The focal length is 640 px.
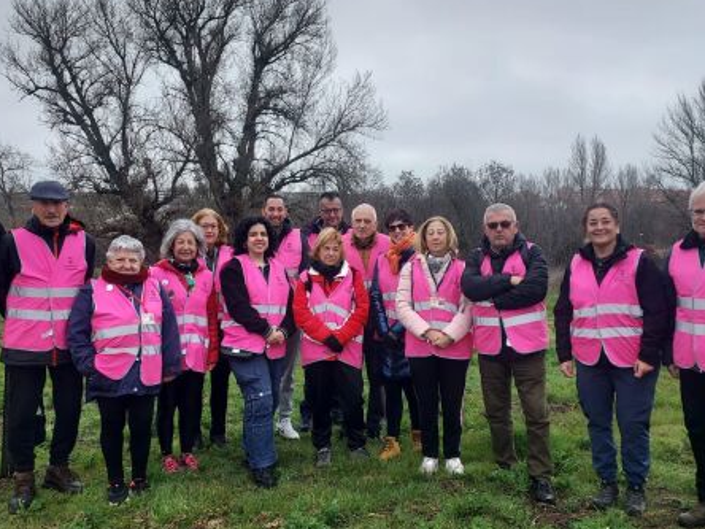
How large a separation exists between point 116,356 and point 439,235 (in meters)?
2.65

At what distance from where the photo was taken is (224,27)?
28.6 metres

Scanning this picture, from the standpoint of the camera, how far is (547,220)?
121 ft

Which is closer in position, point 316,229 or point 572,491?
point 572,491

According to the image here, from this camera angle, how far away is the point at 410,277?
5.34m

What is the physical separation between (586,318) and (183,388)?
346 cm

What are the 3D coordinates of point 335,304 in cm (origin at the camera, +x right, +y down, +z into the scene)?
(-14, 34, 548)

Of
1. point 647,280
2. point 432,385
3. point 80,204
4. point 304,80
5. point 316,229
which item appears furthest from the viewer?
point 304,80

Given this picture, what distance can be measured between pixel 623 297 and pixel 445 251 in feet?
4.74

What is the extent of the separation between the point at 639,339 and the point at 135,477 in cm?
389

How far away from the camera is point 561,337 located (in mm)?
4777

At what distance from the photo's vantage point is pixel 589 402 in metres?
4.65

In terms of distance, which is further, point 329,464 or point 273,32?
point 273,32

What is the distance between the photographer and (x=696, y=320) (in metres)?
4.15

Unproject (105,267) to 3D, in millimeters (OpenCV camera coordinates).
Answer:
(-1846, 24, 4853)

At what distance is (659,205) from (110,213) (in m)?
34.6

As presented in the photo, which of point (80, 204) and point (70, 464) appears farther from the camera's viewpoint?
point (80, 204)

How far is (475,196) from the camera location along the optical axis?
36.3 meters

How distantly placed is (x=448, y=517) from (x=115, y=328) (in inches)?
108

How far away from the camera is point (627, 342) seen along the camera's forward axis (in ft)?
14.4

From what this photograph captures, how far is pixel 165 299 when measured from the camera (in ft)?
16.8

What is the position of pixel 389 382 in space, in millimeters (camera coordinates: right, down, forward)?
(340, 1064, 5826)

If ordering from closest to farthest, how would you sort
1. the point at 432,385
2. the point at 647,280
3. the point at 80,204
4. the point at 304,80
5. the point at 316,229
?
the point at 647,280 → the point at 432,385 → the point at 316,229 → the point at 80,204 → the point at 304,80
